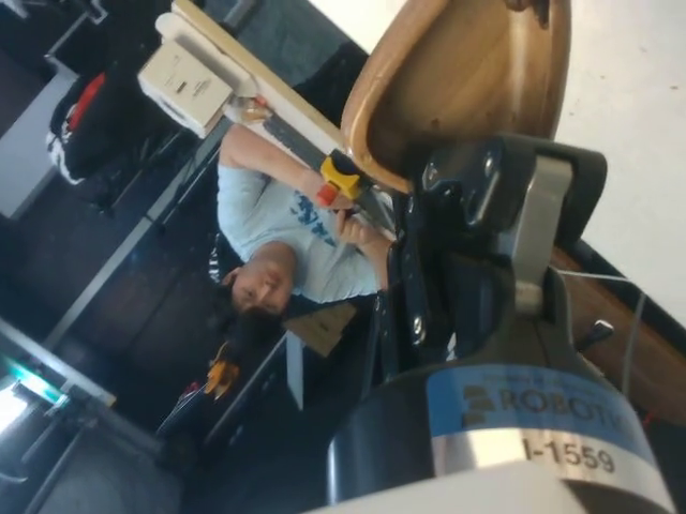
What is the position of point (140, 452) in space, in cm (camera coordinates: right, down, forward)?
(-132.4, 119.4, 425.0)

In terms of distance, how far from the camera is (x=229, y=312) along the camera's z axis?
1822 mm

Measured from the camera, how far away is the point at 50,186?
163.36 inches

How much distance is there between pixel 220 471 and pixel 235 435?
0.918 feet

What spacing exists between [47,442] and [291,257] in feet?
8.244

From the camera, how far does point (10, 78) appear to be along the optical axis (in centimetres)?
399.0

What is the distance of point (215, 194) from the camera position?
432.3cm

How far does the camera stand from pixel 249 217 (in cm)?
182.2

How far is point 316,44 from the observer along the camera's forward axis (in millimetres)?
2872

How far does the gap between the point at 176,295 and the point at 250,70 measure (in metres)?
3.434

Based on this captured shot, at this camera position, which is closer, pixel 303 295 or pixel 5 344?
pixel 303 295

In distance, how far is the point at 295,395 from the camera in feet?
11.981

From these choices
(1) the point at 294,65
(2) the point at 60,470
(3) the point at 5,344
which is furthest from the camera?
(3) the point at 5,344

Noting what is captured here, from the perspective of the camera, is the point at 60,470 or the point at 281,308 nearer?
the point at 281,308

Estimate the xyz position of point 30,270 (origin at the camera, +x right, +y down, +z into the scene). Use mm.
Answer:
(-2011, 14, 4199)

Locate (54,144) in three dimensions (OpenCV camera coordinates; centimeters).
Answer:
(-106.0, -45.2, 239.2)

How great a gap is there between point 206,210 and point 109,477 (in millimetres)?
1740

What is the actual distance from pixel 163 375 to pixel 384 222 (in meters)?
3.416

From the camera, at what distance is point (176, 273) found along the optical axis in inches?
174.18

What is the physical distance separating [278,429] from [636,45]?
3.619m

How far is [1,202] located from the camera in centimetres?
410.6

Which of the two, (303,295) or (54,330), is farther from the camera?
(54,330)

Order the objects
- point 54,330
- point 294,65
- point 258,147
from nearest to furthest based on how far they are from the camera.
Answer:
1. point 258,147
2. point 294,65
3. point 54,330
